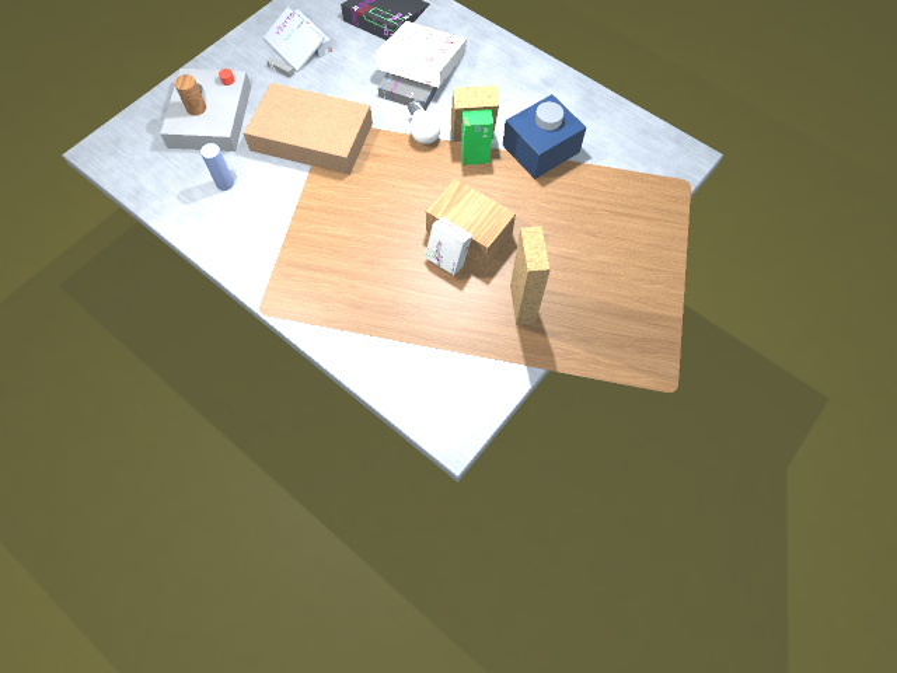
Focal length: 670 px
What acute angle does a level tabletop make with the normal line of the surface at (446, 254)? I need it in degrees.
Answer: 21°.
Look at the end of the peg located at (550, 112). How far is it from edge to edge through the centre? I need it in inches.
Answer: 2 inches.
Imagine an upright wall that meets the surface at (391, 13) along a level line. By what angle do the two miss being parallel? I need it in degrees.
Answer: 74°.
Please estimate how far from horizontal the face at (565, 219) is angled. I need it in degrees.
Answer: 0°.
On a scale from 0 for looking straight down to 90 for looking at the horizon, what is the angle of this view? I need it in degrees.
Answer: 25°.
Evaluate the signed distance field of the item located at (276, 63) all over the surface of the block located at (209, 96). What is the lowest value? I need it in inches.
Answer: 2 inches.
